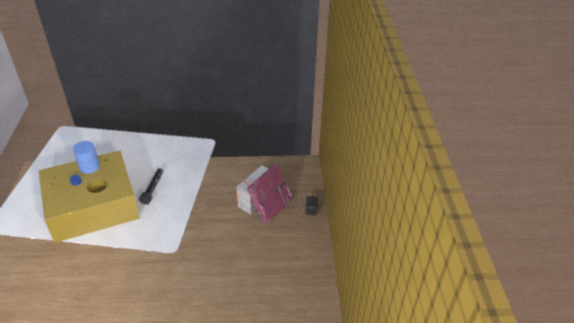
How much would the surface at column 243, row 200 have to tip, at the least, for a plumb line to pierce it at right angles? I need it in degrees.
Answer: 90°
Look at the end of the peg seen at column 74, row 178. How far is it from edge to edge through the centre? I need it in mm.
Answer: 22 mm
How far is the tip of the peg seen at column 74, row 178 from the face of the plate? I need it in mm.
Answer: 11 mm
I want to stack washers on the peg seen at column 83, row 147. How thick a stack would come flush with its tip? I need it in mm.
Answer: 56 mm
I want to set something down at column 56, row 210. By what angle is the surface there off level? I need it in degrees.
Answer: 0°
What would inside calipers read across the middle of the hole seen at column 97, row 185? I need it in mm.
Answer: 42 mm
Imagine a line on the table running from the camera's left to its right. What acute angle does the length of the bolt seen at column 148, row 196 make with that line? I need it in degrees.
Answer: 80°
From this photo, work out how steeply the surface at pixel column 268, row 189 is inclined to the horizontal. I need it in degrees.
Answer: 61°
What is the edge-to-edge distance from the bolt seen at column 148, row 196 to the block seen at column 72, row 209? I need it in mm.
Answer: 7 mm
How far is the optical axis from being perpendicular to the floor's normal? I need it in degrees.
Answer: 42°
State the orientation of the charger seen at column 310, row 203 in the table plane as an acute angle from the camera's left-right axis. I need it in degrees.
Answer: 85°
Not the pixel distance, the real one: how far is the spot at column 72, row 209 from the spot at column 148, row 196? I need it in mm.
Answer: 163 mm
